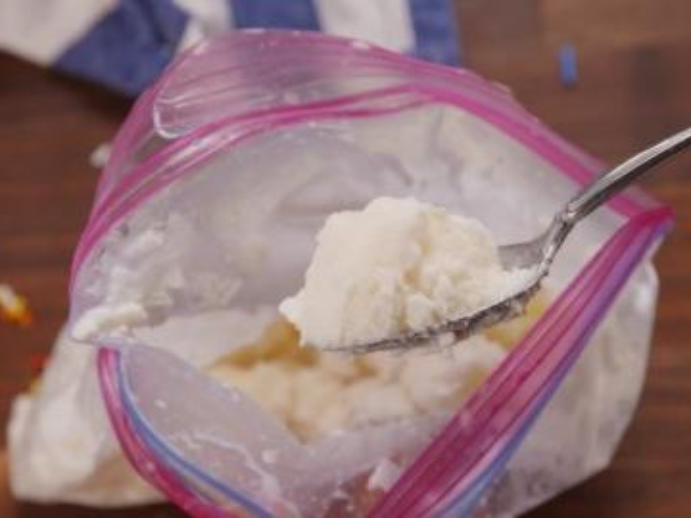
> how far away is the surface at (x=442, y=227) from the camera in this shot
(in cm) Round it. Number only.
40
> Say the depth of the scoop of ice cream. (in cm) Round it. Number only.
39
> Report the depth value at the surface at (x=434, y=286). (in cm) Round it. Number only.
39
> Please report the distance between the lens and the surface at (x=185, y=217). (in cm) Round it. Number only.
44
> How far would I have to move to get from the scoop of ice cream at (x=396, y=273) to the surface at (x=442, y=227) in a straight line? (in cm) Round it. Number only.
2
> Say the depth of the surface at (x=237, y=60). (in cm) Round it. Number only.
44
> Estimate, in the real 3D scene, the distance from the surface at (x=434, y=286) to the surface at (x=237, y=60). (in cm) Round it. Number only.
9
